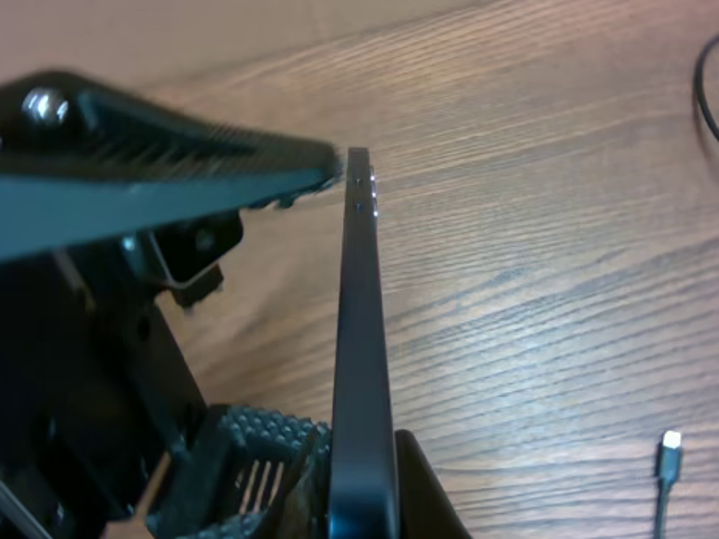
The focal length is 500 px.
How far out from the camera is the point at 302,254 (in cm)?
38.9

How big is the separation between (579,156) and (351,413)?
355 mm

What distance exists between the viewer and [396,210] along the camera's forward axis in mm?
385

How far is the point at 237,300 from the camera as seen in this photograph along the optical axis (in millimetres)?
386

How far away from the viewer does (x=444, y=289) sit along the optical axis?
354 millimetres

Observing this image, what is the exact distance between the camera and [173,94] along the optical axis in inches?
19.01

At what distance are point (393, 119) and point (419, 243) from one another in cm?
11.6

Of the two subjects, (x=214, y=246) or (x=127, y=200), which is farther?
(x=214, y=246)

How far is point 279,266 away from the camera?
0.389 meters

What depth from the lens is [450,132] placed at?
40.1cm

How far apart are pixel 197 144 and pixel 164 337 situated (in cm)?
8.4

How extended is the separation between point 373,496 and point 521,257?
0.310 meters

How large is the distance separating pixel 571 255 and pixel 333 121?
22.4 centimetres

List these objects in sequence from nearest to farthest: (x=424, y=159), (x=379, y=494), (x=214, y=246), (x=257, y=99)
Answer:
1. (x=379, y=494)
2. (x=214, y=246)
3. (x=424, y=159)
4. (x=257, y=99)

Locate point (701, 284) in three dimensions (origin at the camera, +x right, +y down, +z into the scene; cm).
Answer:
(22.4, 1.0, 31.8)

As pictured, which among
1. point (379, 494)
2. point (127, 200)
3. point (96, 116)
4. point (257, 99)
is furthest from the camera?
point (257, 99)

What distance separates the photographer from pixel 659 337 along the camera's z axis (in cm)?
31.2

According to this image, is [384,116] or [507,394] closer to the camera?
[507,394]

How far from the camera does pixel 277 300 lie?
1.243 ft

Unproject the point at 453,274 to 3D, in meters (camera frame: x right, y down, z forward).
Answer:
(0.068, 0.003, 0.357)

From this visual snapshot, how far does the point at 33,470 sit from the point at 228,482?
6.1 centimetres

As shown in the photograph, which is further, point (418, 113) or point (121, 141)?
point (418, 113)

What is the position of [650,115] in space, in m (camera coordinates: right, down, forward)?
(0.220, -0.117, 0.369)
